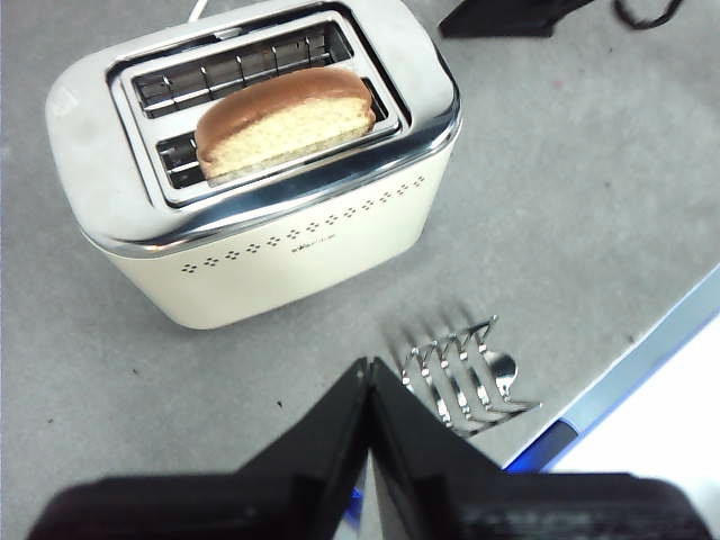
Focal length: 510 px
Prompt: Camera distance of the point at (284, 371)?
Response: The point at (284, 371) sits about 43.9 centimetres away.

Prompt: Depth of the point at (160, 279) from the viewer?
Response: Roughly 31.9 centimetres from the viewpoint.

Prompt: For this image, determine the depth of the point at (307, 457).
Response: Around 8.3 centimetres.

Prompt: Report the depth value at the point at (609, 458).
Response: Looks like 44.1 centimetres.

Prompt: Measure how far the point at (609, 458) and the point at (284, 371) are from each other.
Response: ~28.9 centimetres

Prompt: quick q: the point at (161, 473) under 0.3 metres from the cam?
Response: No.

